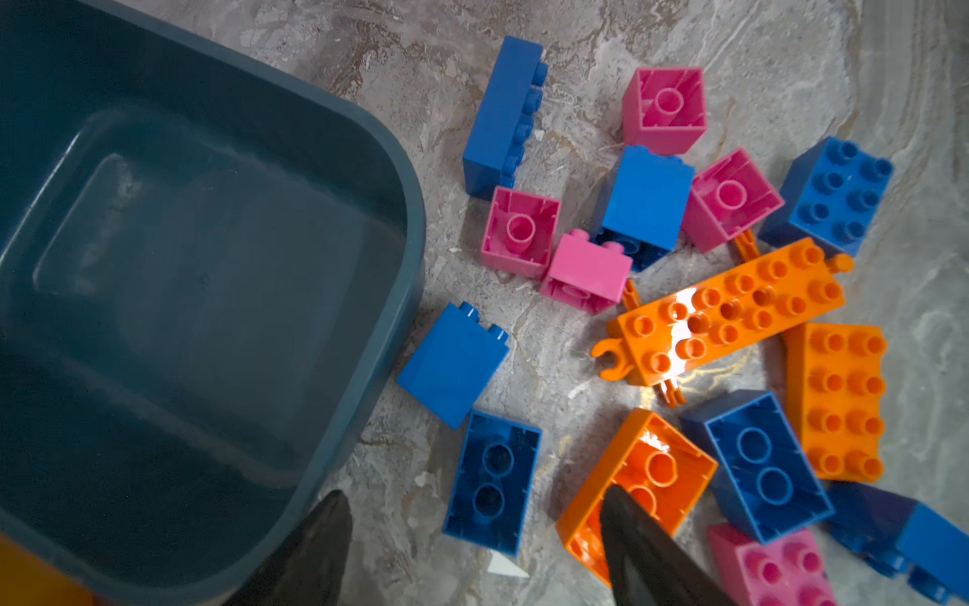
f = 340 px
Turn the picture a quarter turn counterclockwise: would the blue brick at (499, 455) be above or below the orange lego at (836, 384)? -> Below.
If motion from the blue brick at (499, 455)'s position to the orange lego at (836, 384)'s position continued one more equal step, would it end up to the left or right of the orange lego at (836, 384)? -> Right.
